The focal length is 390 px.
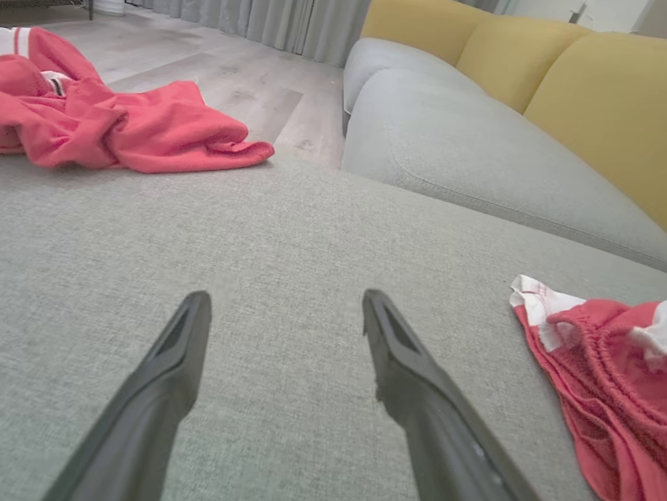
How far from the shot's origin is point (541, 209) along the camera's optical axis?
631 mm

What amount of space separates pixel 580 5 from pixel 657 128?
60.16 inches

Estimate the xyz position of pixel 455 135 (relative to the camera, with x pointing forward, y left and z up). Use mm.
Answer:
(759, -224, 213)

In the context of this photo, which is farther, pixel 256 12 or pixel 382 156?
pixel 256 12

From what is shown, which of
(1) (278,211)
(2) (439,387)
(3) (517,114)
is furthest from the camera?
(3) (517,114)

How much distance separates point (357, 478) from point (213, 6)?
391.3cm

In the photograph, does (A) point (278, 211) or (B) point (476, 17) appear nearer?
(A) point (278, 211)

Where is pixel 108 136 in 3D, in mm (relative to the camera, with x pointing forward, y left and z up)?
(263, 162, 83)

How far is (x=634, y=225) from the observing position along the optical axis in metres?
0.678

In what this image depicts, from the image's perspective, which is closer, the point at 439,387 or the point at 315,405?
the point at 439,387

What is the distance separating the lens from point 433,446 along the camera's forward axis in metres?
0.067

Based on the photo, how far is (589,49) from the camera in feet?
4.305

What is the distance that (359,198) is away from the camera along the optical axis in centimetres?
35.6

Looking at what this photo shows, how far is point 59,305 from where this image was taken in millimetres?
165

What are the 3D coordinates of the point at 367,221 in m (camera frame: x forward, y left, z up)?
(0.316, -0.027, 0.023)

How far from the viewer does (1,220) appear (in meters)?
0.196

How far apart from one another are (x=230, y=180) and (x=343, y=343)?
177mm

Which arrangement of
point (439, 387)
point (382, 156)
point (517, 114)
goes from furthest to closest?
point (517, 114) > point (382, 156) > point (439, 387)

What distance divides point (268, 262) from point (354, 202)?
5.20 inches

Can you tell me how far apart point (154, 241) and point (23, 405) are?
0.112 metres

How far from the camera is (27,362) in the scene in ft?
0.458

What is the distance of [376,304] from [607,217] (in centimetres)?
71.5

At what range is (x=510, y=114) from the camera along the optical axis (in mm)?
1228
